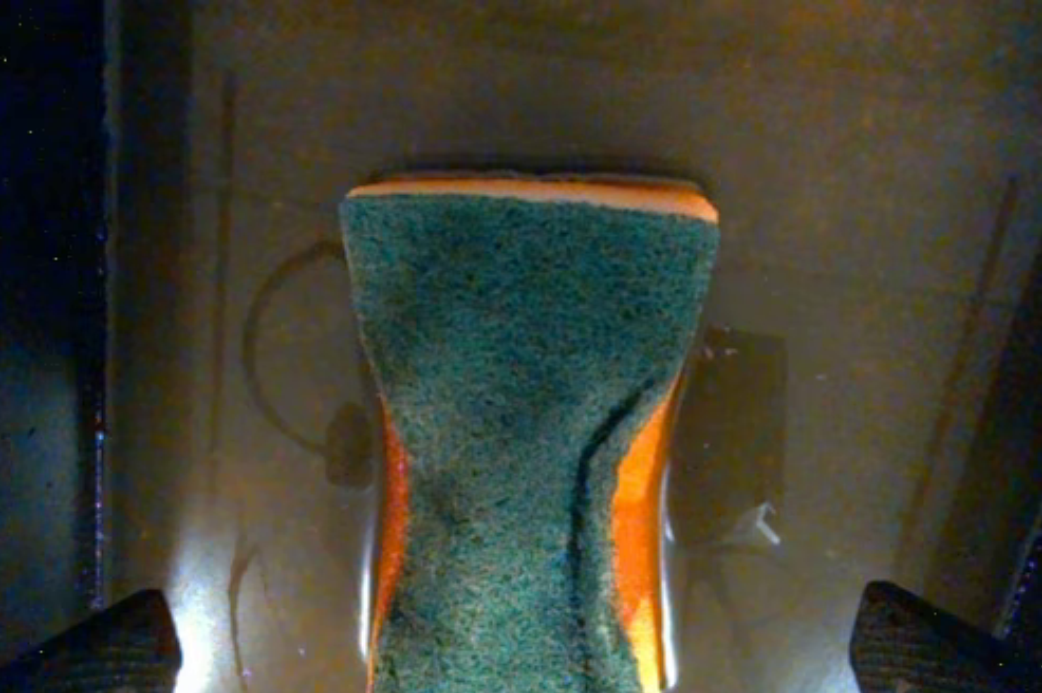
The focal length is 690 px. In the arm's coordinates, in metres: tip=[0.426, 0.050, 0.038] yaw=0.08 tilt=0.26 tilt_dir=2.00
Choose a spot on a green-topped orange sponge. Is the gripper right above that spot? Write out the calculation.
Green-topped orange sponge: at (529, 457)
Going straight down, the gripper lands at: (522, 575)
Error right in the image ≈ 0.001 m
Error up in the image ≈ 0.019 m
Image right, in the arm's axes = (cos(yaw), sin(yaw)) = (cos(0.08), sin(0.08)) = (0.997, 0.080)
Image up, in the arm's axes = (-sin(yaw), cos(yaw)) = (-0.080, 0.997)
Move = error right × image right + error up × image up = 0.001 × (0.997, 0.080) + 0.019 × (-0.080, 0.997) = (-0.001, 0.019) m
Target = tip + move = (0.426, 0.050) + (-0.001, 0.019) = (0.425, 0.069) m
Distance to move = √((-0.001)² + 0.019²) = 0.019 m
Lined up (within 0.02 m)? 0.019 < 0.02, so yes
